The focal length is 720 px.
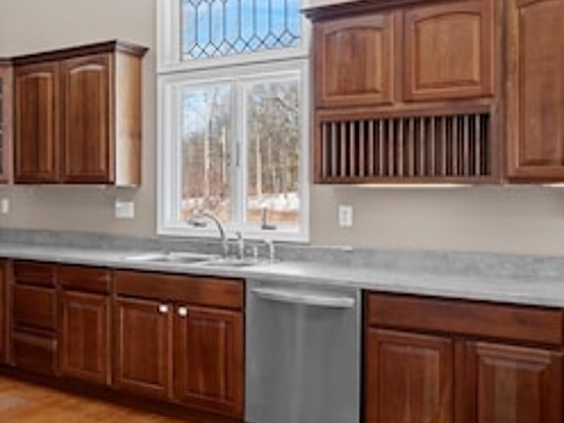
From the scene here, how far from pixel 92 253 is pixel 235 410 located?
1.48 m

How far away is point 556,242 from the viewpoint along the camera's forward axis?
384 cm

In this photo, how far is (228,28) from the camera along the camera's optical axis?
4.70 m

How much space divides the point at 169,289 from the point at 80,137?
1.36 meters

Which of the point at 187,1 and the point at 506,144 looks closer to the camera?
the point at 506,144

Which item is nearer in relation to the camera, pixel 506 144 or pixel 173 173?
pixel 506 144

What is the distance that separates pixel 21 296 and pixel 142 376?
1116 millimetres

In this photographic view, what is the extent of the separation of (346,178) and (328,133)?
0.27m

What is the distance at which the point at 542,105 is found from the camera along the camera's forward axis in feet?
11.5

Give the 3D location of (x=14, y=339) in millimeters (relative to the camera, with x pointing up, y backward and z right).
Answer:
(-893, -4728, -1842)

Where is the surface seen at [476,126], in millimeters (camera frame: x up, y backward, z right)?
(430, -3807, 925)

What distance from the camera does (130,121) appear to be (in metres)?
4.84

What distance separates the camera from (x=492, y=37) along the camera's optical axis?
358 cm

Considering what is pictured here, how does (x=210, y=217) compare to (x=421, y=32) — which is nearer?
(x=421, y=32)

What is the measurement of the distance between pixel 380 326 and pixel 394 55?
1353 mm

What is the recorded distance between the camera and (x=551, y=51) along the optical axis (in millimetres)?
3478

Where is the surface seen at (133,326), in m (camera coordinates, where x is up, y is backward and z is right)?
(-0.69, -4.27, -0.91)

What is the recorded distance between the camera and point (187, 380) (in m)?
4.11

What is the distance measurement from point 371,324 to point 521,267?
0.83m

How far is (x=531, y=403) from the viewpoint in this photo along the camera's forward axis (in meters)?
3.34

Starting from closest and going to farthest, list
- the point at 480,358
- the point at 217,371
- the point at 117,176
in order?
the point at 480,358, the point at 217,371, the point at 117,176

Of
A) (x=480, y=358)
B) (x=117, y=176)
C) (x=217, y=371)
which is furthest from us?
(x=117, y=176)

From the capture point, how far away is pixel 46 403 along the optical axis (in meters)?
4.34
